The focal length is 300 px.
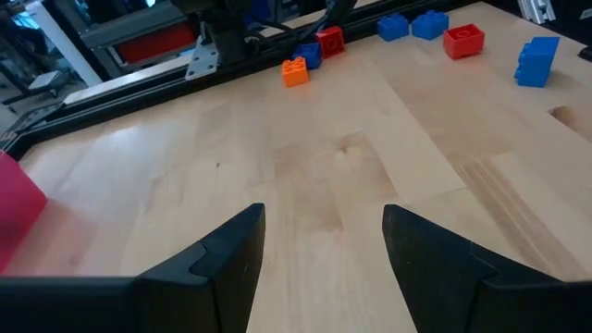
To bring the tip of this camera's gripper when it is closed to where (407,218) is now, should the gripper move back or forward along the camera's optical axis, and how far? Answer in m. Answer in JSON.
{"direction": "back", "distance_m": 0.020}

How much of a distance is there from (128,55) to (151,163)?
6.907 feet

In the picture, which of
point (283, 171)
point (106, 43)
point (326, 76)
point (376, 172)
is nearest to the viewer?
point (376, 172)

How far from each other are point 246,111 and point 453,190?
25.2cm

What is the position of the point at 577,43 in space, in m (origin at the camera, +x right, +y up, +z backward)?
(0.278, 0.126, -0.296)

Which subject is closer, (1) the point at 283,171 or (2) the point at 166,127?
(1) the point at 283,171

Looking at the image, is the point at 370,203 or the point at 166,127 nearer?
the point at 370,203

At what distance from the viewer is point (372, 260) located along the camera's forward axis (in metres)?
0.195

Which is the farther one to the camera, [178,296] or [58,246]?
[58,246]

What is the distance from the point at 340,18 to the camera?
0.407 m

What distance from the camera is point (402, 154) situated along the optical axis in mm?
253

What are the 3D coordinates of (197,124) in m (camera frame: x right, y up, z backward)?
(-0.129, 0.057, -0.382)

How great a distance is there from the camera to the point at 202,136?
0.359 m

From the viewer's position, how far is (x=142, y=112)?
45.3 cm

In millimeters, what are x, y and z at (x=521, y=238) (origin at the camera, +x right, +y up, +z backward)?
(135, -42, -180)

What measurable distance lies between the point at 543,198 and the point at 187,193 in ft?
0.938

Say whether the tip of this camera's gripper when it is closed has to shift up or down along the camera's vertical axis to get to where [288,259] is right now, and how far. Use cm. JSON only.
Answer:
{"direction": "down", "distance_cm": 4.5}

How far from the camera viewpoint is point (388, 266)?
0.189m

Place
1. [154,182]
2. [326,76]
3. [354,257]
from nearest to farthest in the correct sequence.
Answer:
[354,257] → [154,182] → [326,76]

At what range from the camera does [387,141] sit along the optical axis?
0.270m

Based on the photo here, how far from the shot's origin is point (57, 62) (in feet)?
10.532

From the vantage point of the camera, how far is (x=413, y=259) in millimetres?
85

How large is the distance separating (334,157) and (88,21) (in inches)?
91.82

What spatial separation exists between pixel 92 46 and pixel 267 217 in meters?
2.279

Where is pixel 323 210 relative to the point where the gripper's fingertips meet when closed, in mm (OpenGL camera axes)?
(9, -13, -124)

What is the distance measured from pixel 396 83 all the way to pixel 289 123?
0.413 ft

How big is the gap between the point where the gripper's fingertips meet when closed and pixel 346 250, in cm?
10.5
